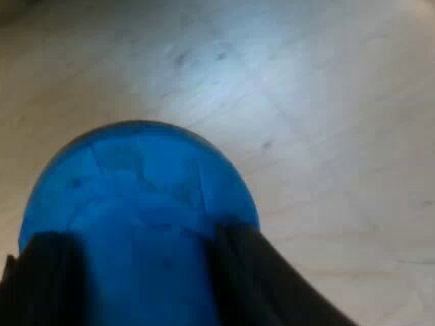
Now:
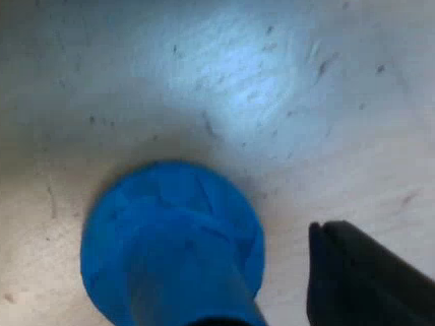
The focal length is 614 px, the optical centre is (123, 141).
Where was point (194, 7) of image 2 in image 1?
[79, 33]
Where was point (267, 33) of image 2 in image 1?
[132, 45]
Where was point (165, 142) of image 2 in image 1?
[76, 131]
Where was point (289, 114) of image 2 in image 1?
[162, 98]
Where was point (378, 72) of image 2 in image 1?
[222, 57]
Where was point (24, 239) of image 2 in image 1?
out of view
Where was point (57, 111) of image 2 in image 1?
out of view
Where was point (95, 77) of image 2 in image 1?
[18, 92]
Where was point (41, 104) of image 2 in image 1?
out of view
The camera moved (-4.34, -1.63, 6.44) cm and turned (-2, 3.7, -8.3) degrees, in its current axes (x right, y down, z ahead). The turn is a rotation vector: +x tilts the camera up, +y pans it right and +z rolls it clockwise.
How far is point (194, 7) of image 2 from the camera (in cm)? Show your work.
In image 1: (79, 33)
Lens distortion: small
Without the rotation = (79, 33) rotated by (2, -3.7, 8.3) degrees = (56, 2)
Parallax in x = 56 - 194 = -138 px
Pixels from centre = 56 - 123 = -67 px
Depth = (focal length × move right - pixels from centre × move ahead) / parallax = (614 × (-4.34) - (-67) × 6.44) / (-138) = (-2664.76 - (-431.48)) / (-138) = -2233.28 / (-138) = 16.2 cm
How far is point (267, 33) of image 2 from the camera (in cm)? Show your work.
In image 1: (132, 45)
Lens distortion: small
Without the rotation = (132, 45) rotated by (2, -3.7, 8.3) degrees = (108, 22)
Parallax in x = 108 - 267 = -159 px
Pixels from centre = 108 - 123 = -15 px
Depth = (focal length × move right - pixels from centre × move ahead) / parallax = (614 × (-4.34) - (-15) × 6.44) / (-159) = (-2664.76 - (-96.6)) / (-159) = -2568.16 / (-159) = 16.2 cm
